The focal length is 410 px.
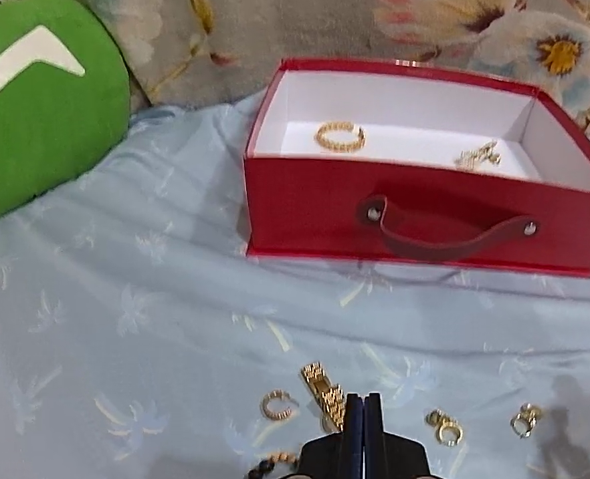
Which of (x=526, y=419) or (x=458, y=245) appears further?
(x=458, y=245)

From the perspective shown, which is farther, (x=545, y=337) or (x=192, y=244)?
(x=192, y=244)

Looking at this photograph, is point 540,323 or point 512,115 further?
point 512,115

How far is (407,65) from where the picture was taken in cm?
45.0

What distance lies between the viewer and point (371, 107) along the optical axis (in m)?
0.491

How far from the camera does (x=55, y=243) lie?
349mm

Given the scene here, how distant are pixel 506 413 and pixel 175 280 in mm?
252

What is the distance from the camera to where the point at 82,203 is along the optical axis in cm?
40.4

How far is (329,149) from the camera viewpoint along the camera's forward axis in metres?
0.461

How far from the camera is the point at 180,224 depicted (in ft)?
1.215

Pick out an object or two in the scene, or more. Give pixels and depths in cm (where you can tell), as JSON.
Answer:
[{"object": "gold watch", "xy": [327, 392], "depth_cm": 22.5}, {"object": "green round cushion", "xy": [6, 115]}, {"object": "gold bracelet", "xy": [340, 136]}, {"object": "red box", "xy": [431, 212], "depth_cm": 29.5}]

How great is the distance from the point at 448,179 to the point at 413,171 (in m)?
0.027

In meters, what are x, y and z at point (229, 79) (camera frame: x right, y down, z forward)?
(-0.095, -0.221, 0.535)

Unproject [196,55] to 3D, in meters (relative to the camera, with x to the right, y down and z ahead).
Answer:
(-0.140, -0.252, 0.513)

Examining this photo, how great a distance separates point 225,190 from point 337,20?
26.9 centimetres

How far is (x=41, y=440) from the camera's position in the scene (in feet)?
0.641

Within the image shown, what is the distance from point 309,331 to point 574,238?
24.1 cm

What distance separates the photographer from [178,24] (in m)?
0.477
